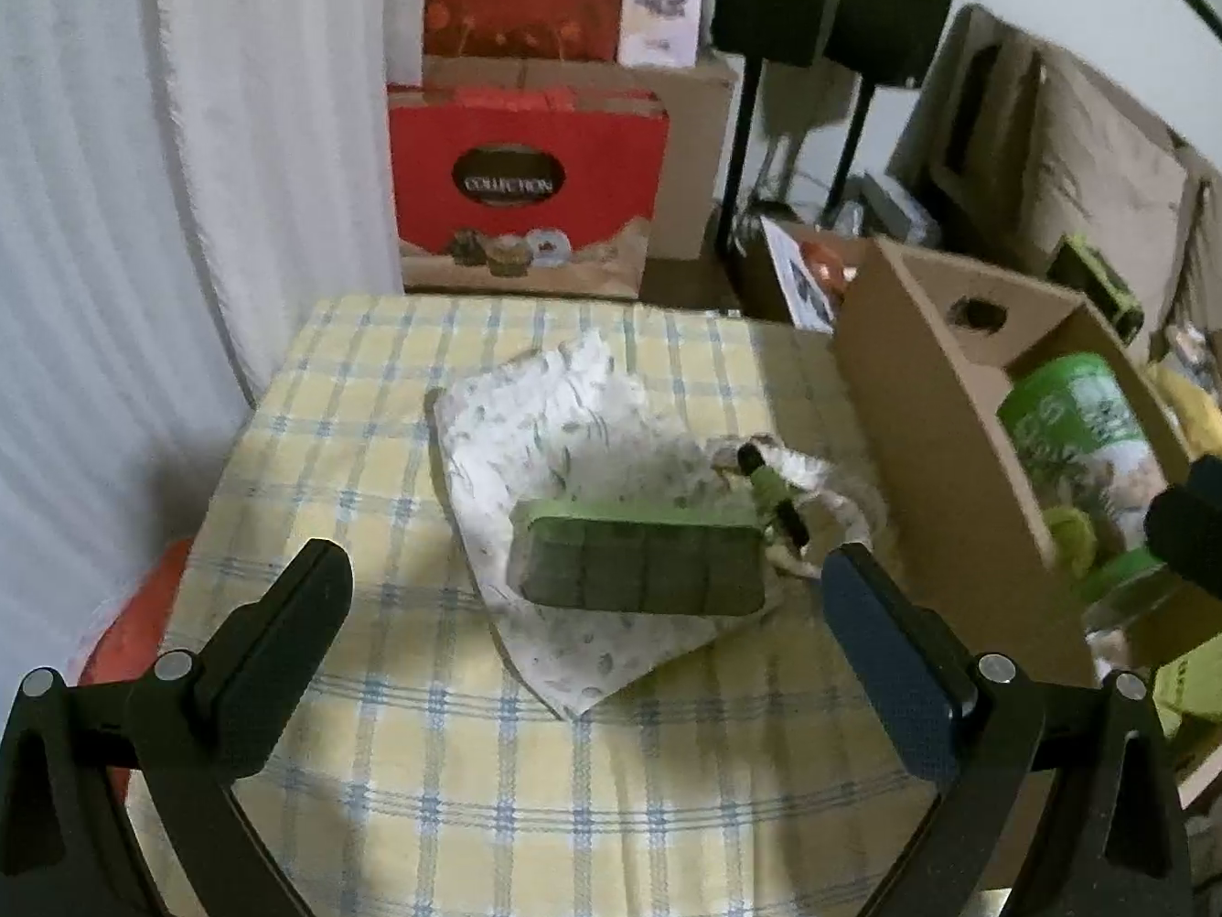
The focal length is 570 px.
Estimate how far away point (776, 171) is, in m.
1.054
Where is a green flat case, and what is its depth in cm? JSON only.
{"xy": [640, 559], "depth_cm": 22.8}
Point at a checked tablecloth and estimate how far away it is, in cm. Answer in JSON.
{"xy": [498, 802], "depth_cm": 17.1}
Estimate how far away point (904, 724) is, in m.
0.066
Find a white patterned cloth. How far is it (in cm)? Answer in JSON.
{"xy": [553, 436], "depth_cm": 27.6}
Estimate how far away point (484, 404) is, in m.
0.277
